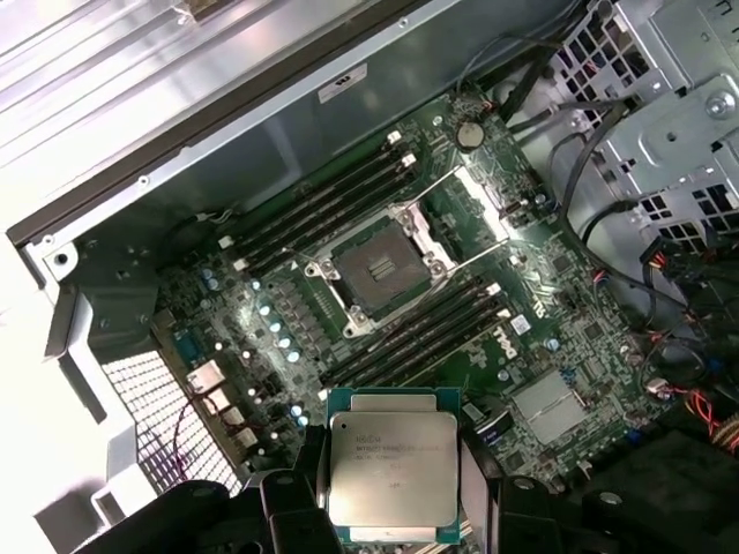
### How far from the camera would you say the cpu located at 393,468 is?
approximately 5.8 in

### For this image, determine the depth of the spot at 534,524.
approximately 3.6 in

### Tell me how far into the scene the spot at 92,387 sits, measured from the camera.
approximately 8.5 in

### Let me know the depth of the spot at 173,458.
approximately 9.8 in

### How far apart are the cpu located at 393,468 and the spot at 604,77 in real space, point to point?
approximately 12.5 in

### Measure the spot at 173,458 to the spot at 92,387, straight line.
approximately 2.4 in

